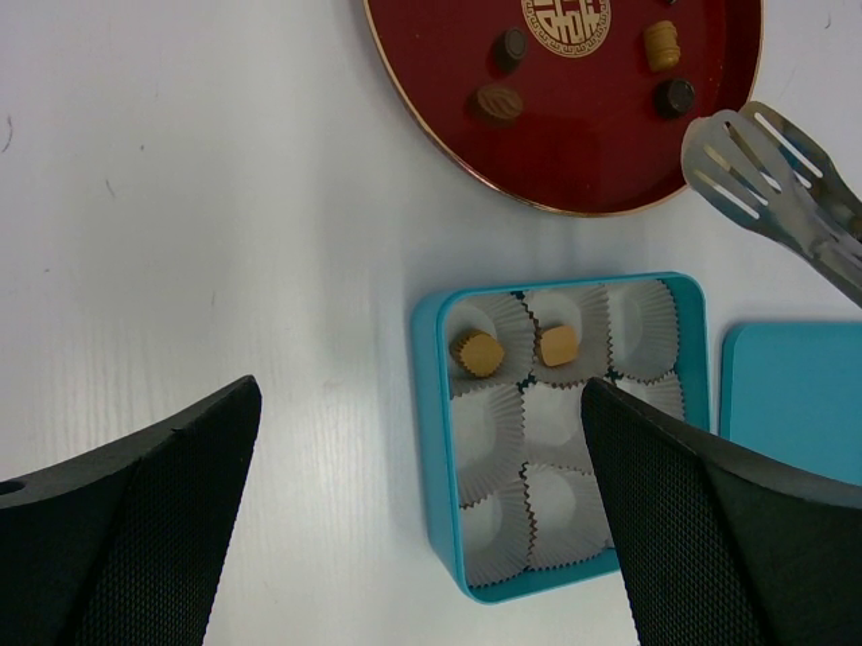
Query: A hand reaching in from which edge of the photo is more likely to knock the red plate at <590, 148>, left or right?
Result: right
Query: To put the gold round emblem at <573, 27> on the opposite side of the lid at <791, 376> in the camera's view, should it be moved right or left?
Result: right
